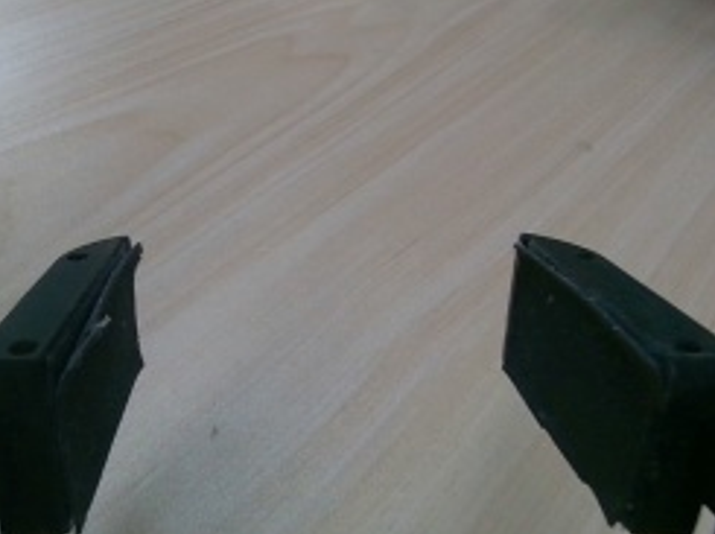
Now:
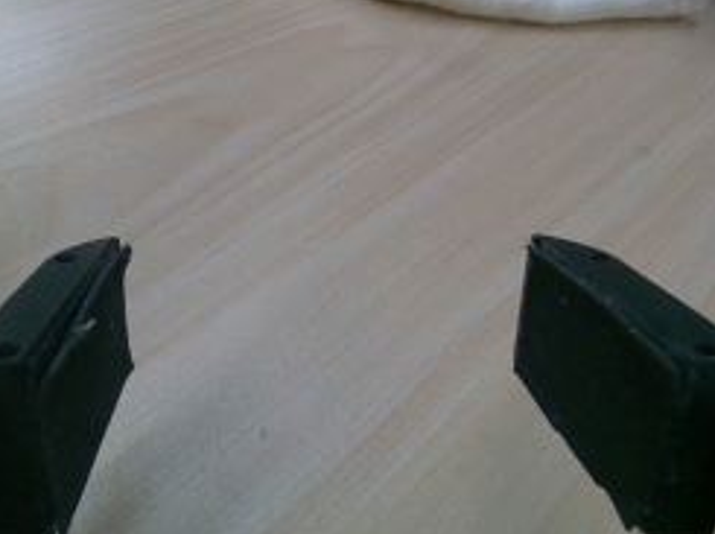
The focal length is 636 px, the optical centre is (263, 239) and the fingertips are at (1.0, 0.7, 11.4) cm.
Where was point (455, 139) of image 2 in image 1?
[403, 140]
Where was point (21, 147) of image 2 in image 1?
out of view
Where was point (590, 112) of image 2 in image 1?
[534, 110]
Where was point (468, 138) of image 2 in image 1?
[416, 139]
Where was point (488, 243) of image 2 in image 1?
[436, 240]
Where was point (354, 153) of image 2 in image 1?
[305, 157]
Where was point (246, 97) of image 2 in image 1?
[198, 107]
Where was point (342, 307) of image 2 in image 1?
[293, 307]
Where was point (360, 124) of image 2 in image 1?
[311, 129]
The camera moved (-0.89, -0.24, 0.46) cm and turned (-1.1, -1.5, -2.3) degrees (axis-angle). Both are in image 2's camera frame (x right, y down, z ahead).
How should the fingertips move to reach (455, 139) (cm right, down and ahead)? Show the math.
In image 1: (403, 140)
Lens distortion: small
Corrected for the turn = (403, 140) rotated by (1.1, 1.5, 2.3) degrees = (425, 133)
Parallax in x = 425 - 455 = -30 px
Pixels from centre = 425 - 263 = 162 px
Depth = (focal length * move right - pixels from centre * move ahead) / parallax = (636 * (-0.89) - 162 * 0.46) / (-30) = (-566.04 - 74.52) / (-30) = -640.56 / (-30) = 21.4 cm
Right of the camera = (x - centre x) * depth / focal length = (455 - 263) * 21.4 / 636 = 6.5 cm
Down from the camera = (y - centre y) * depth / focal length = (139 - 239) * 21.4 / 636 = -3.4 cm
Offset = (right, down, depth) - fingertips = (6.5, -3.4, 21.4) - (1.0, 0.7, 11.4) = (5.5, -4.1, 10.0) cm
Would closing now pinch that exact spot? no
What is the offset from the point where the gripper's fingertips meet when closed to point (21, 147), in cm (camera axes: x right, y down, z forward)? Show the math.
In image 1: out of view, so can't triangulate
Estimated depth: about 18.0 cm
Right of the camera = (x - centre x) * depth / focal length = (21 - 263) * 18.0 / 636 = -6.8 cm
Down from the camera = (y - centre y) * depth / focal length = (147 - 239) * 18.0 / 636 = -2.6 cm
Offset = (right, down, depth) - fingertips = (-6.8, -2.6, 18.0) - (1.0, 0.7, 11.4) = (-7.8, -3.3, 6.6) cm
Would closing now pinch that exact spot? no
